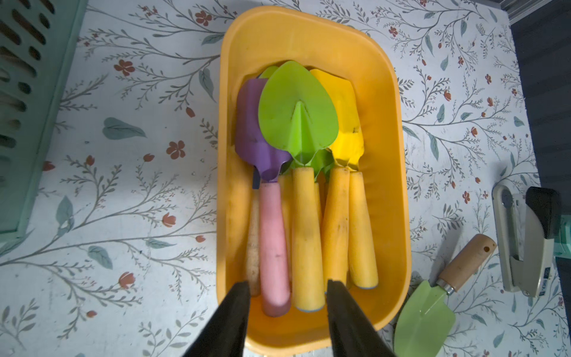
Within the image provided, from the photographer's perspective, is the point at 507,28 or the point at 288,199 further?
the point at 507,28

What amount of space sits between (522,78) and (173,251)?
649 millimetres

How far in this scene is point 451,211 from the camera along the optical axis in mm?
289

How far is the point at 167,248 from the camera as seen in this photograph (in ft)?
0.58

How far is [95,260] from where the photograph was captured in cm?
16.0

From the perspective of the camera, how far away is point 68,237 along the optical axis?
0.16 m

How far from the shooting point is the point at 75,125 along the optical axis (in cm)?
16.4

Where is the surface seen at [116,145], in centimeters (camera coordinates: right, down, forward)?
(-14.4, -2.6, 17.2)

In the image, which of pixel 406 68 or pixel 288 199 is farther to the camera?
pixel 406 68

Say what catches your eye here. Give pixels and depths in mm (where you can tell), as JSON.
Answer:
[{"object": "purple shovel", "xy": [252, 129], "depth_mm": 173}, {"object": "box", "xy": [387, 191], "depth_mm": 193}, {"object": "stapler", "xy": [522, 240]}, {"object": "yellow shovel", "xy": [342, 107], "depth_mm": 195}, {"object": "green shovel", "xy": [296, 107], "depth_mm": 170}]

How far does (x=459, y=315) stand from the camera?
27.3 centimetres

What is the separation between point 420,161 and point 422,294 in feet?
0.53

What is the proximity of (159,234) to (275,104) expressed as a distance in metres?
0.15

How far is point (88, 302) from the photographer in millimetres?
155

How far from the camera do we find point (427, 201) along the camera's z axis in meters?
0.28

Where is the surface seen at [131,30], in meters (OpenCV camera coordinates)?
(-0.141, -0.128, 0.184)

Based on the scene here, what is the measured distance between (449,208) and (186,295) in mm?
348

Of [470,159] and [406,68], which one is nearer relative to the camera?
[406,68]
